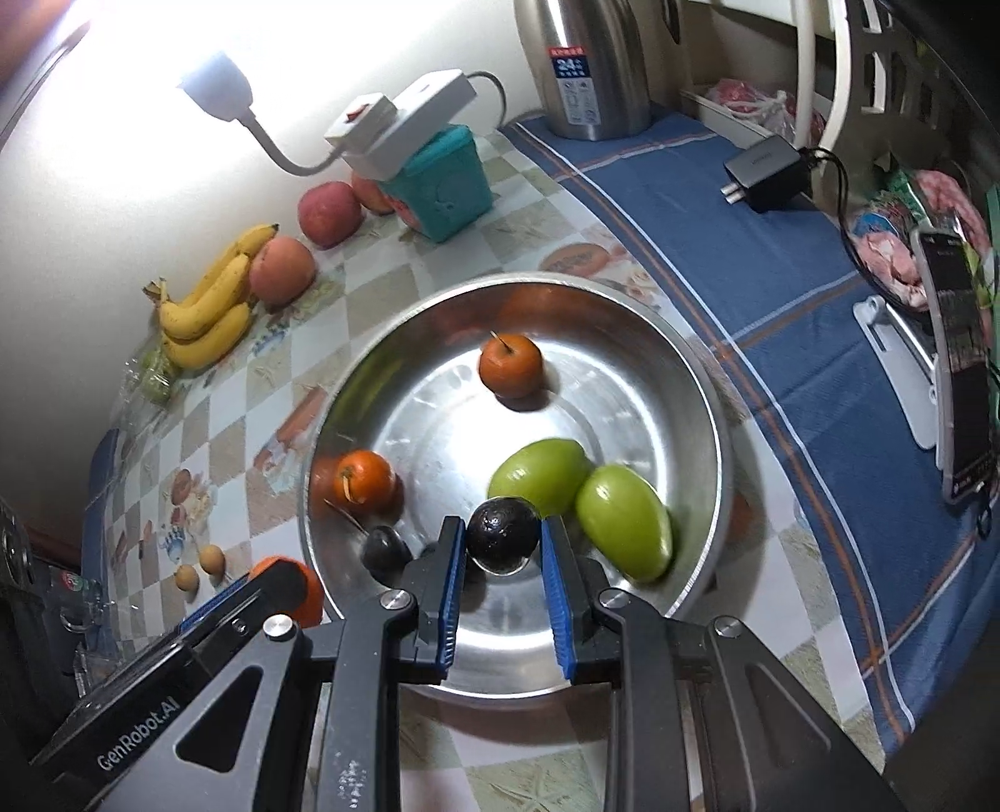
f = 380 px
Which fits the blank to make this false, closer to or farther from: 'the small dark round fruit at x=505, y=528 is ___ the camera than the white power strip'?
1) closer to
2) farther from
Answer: 2
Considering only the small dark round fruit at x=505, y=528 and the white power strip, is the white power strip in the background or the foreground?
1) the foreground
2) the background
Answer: 2
